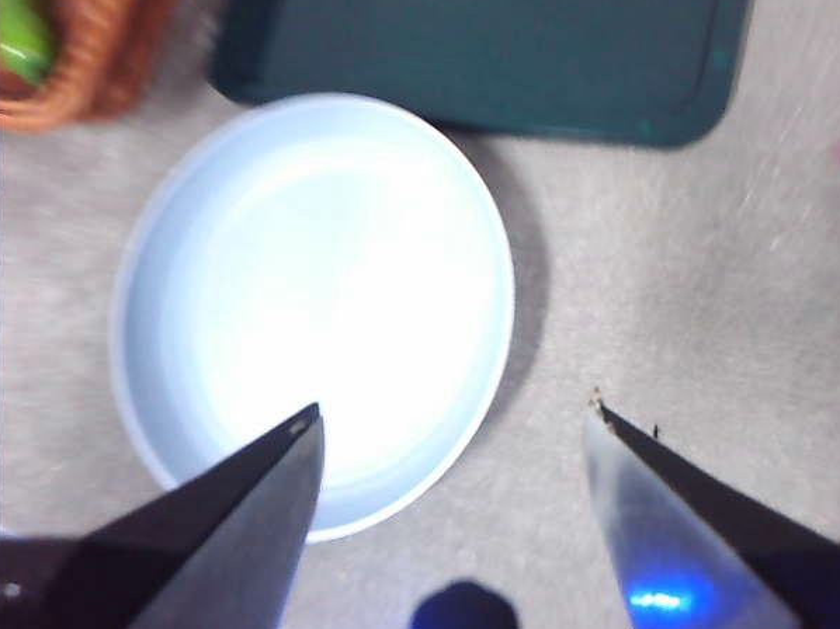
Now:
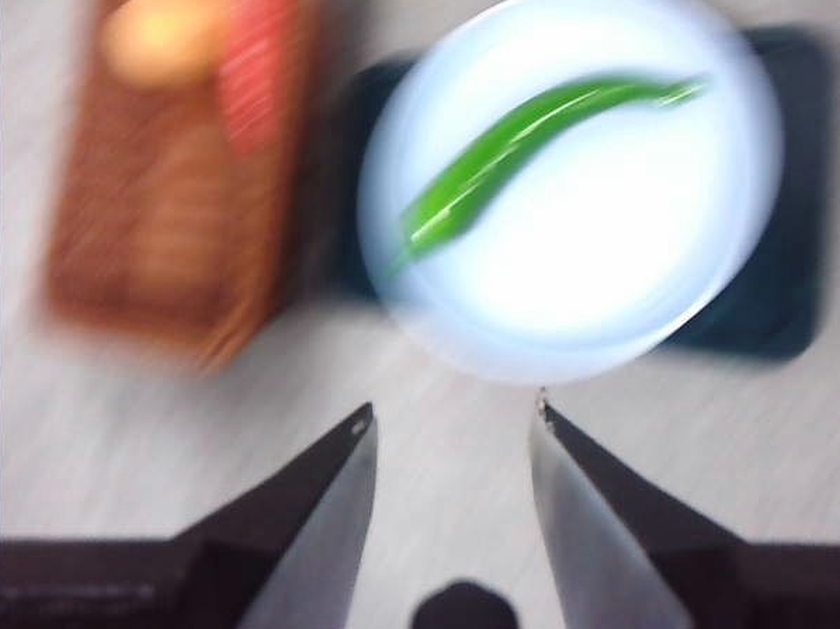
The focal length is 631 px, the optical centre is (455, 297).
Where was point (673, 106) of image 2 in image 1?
out of view
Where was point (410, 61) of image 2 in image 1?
out of view
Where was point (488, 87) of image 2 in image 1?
out of view
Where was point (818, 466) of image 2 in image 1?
[717, 242]
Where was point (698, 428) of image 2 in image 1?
[600, 209]
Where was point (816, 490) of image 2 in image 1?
[713, 266]
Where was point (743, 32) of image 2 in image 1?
out of view
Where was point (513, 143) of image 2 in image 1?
out of view
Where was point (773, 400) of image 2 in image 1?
[678, 178]
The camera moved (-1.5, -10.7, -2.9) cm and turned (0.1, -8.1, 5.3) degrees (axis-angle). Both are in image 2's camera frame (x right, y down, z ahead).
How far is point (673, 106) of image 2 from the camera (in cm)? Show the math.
In image 1: out of view, so can't triangulate
Depth by eye ≈ 30.5 cm
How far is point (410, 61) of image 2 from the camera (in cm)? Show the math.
In image 1: out of view, so can't triangulate
Depth by eye ≈ 38.7 cm
